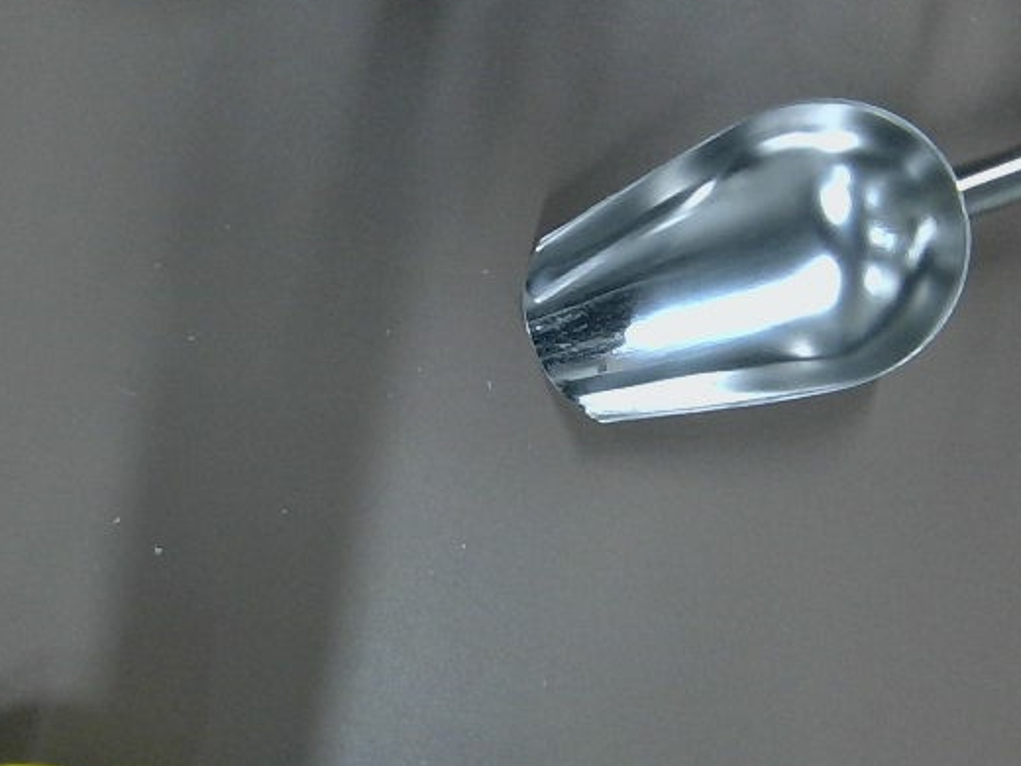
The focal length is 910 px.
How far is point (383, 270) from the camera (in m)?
0.339
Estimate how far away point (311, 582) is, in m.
0.346
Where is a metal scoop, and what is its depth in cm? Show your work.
Pixel: (782, 262)
Opposite edges: (789, 106), (838, 387)
Apparent size = √((838 - 789)² + (387 - 106)²) = 285 px
Real size ≈ 9.5 cm
Distance = focal length × real size / apparent size = 910 × 9.5 / 285 = 30.3 cm
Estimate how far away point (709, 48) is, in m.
0.332
